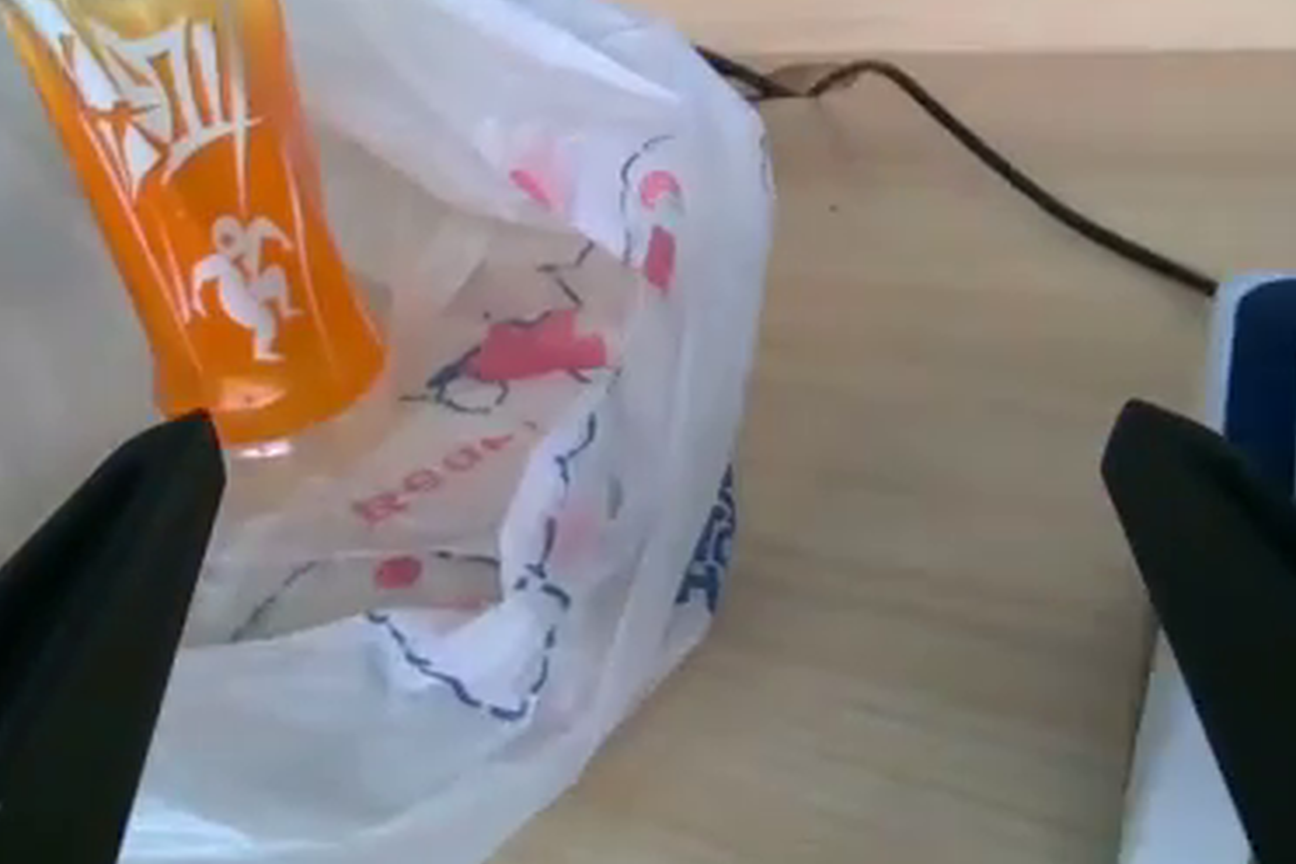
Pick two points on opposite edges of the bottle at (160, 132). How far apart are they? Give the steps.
True span: about 6.1 cm
Edge pixels: (73, 170), (294, 74)
Span in the image = sqrt((294 - 73)^2 + (170 - 74)^2) = 241 px
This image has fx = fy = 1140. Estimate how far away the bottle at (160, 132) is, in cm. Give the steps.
Distance = focal length * true span / span in the image = 1140 * 6.1 / 241 = 28.9 cm
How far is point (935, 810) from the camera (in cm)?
21.4
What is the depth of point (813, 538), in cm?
27.8
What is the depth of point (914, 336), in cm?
34.2
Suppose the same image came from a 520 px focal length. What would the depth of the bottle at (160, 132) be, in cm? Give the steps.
Distance = focal length * true span / span in the image = 520 * 6.1 / 241 = 13.2 cm
